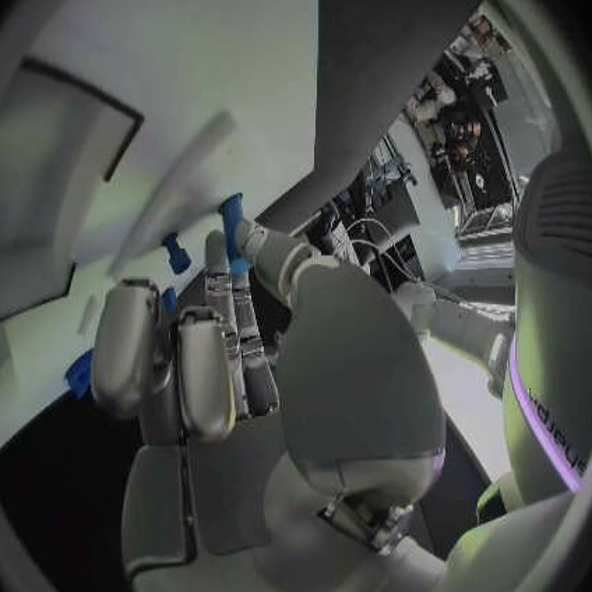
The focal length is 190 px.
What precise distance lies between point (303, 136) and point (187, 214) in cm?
10.1

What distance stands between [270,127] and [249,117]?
21mm

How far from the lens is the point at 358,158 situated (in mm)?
311

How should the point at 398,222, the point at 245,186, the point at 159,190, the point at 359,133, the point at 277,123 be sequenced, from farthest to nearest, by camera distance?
the point at 398,222 > the point at 359,133 > the point at 245,186 > the point at 277,123 > the point at 159,190

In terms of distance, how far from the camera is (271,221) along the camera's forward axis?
305 millimetres

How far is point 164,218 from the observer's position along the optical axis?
3.45 inches

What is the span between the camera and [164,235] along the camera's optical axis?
9.9 cm

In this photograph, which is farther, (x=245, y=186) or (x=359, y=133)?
(x=359, y=133)

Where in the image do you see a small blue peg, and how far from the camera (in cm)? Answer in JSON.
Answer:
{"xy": [232, 221], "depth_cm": 12.2}

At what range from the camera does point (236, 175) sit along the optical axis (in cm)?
11.5

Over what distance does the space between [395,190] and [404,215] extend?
6.48 inches

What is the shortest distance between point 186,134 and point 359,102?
0.485 feet

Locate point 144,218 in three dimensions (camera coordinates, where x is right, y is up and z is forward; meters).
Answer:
(-0.078, 0.033, 0.075)

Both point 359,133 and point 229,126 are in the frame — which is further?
point 359,133

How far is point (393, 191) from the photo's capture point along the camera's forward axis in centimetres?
126.2

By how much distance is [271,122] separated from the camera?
0.305 feet

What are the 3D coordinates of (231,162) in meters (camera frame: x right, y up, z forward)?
(-0.038, 0.065, 0.099)

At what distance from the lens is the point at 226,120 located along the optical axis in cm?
7.0
